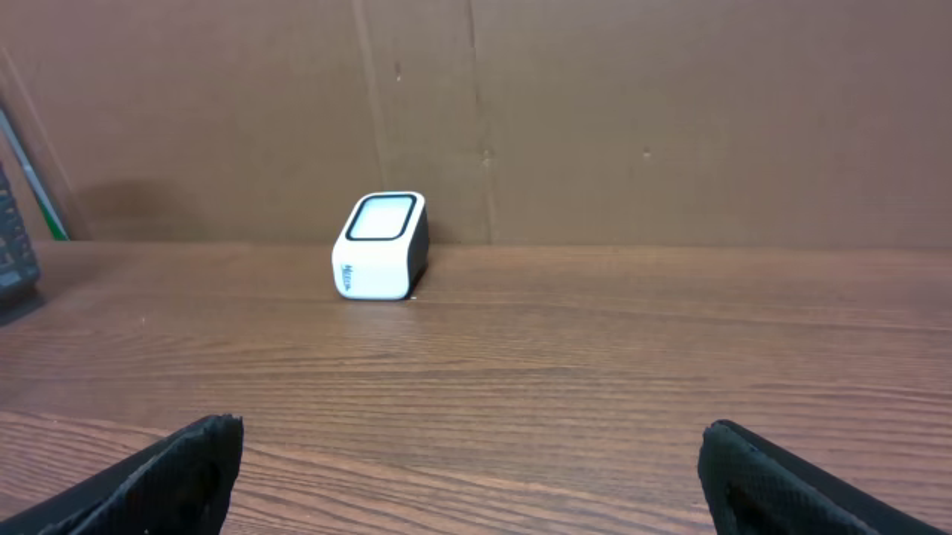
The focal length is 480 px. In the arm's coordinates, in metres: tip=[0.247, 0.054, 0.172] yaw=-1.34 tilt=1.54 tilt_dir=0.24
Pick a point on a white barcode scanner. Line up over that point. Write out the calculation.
White barcode scanner: pixel (381, 244)
Where the gripper would land: below the image
Error right in the image: about -0.115 m
Error up in the image: about 0.410 m
Image right, in the arm's axes = (cos(yaw), sin(yaw)) = (cos(-1.34), sin(-1.34)) = (0.229, -0.973)
Image up, in the arm's axes = (-sin(yaw), cos(yaw)) = (0.973, 0.229)
Move = error right * image right + error up * image up = -0.115 * (0.229, -0.973) + 0.410 * (0.973, 0.229) = (0.373, 0.206) m
Goal = tip + move = (0.247, 0.054) + (0.373, 0.206) = (0.620, 0.260) m
Length of the move = sqrt(0.373^2 + 0.206^2) = 0.426 m
Lined up before the move (within 0.02 m)? 0.426 >= 0.02, so no
